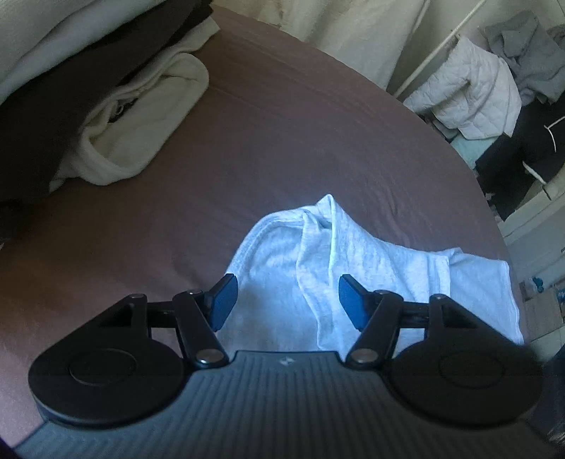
Does pixel column 204, row 304 appear closer to the camera than pixel column 70, row 285 in this picture? True or false?
True.
Judging from the image, how far is pixel column 161, row 404 from pixel column 192, row 340 (centimeters)? Leave out the unit.
2.7
How far from pixel column 70, row 285 is pixel column 318, row 22 (centimeters)? Leave out the unit.
91.0
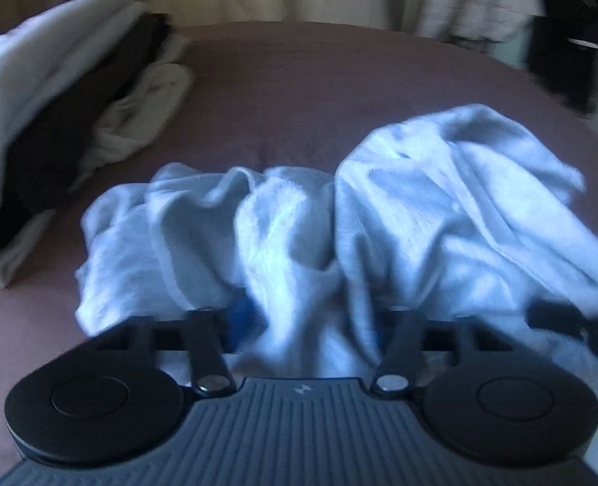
Does pixel column 490, row 331 appear closer to the camera than pixel column 349, row 458 in this picture? True or false?
False.
Judging from the image, how far is pixel column 490, row 331 from pixel column 289, row 481 (centimeters)? Leave out the unit.
7.3
How far from pixel column 528, row 428 is pixel column 349, row 458 (centimeters)? Leave out the unit.
3.8
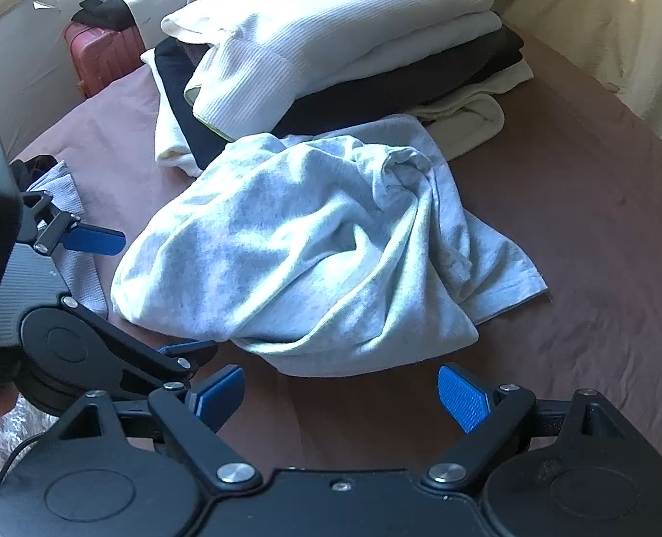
Does pixel column 418, row 223 appear closer to the camera than pixel column 577, row 530 in this picture? True or false?
False.
Judging from the image, how far is pixel column 239, row 487 from pixel column 253, row 396 (centimeters)? Leave out the unit.
19.4
How far from pixel column 418, row 223 is pixel column 466, row 166 (centimeters)? Leave out the unit.
17.7
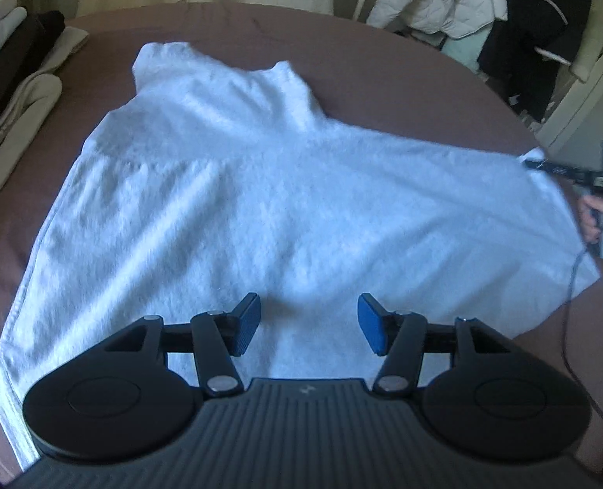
Does pixel column 472, row 355 appear closer to the camera than pixel column 155, row 114 in this picture? True or false?
True.
Judging from the image, how far is pixel column 472, row 355 from pixel column 303, row 387 (centimeters)? Leave out the unit.
4.9
How far from pixel column 198, row 155 is pixel column 218, row 379 (centimeters)? Leave out the unit.
17.8
